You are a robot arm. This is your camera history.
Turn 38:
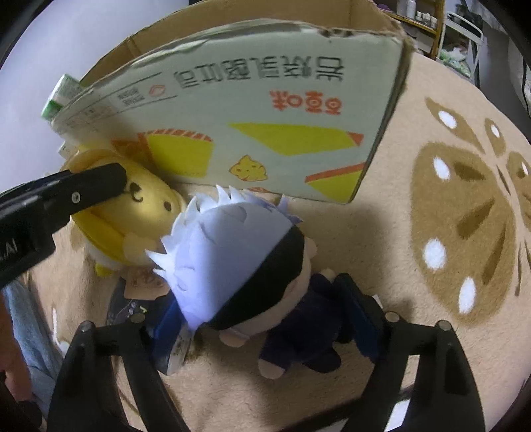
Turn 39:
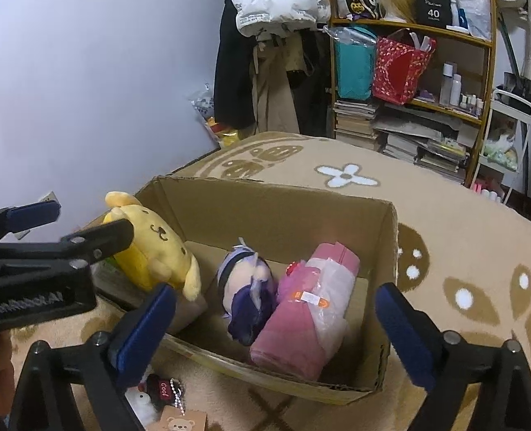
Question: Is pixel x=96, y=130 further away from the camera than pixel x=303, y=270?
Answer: yes

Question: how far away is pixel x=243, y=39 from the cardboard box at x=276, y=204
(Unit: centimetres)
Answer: 97 cm

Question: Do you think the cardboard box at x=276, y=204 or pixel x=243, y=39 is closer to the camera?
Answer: the cardboard box at x=276, y=204

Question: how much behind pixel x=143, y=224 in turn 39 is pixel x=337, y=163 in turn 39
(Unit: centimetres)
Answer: 27 cm

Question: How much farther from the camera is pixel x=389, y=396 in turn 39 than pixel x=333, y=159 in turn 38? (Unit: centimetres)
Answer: 7 cm

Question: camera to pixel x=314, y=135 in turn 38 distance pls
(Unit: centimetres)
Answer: 8 cm

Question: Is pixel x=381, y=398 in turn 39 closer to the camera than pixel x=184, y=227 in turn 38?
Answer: no

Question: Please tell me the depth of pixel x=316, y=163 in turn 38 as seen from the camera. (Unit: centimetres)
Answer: 10 cm

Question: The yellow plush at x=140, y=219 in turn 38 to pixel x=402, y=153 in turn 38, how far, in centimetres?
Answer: 18 cm

